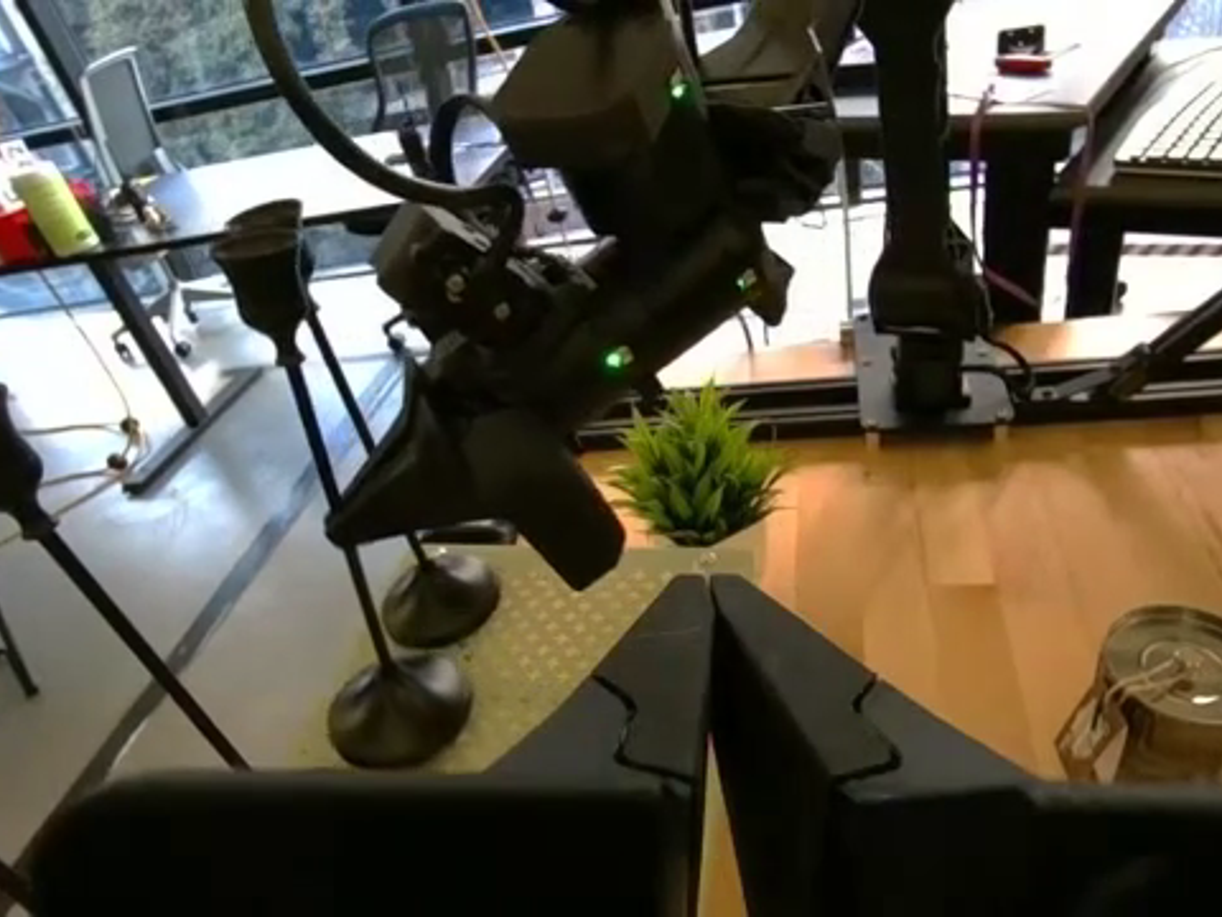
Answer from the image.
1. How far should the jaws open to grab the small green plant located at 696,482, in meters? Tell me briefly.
The real width of the small green plant located at 696,482 is roughly 0.100 meters.
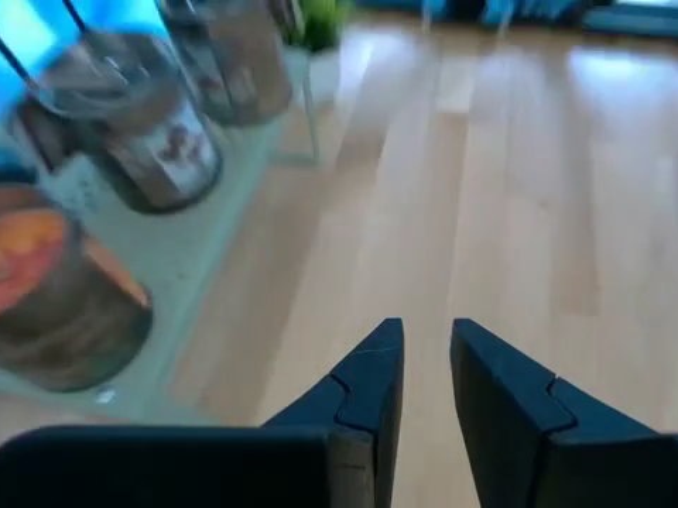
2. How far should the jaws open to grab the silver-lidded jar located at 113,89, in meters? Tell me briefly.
The real width of the silver-lidded jar located at 113,89 is roughly 0.068 meters.
